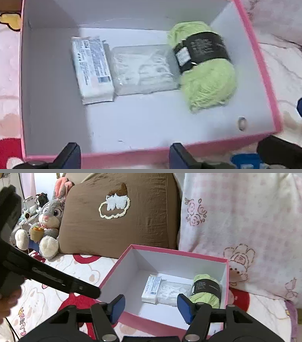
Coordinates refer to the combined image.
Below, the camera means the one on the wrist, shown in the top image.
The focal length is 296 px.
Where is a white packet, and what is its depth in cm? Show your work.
Position in the image: (91, 70)
Opposite edges: (87, 37), (98, 103)
Apparent span = sqrt((98 - 87)^2 + (103 - 37)^2) = 67 px
Physical span ≈ 9.0 cm
Distance = focal length * physical span / apparent span = 296 * 9.0 / 67 = 39.8 cm
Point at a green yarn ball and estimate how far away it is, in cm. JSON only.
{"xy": [206, 66], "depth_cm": 37.0}
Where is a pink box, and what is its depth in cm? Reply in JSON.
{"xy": [258, 60], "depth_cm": 35.7}
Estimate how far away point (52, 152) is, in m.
0.340
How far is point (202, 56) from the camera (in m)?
0.376
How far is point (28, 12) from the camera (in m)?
0.364
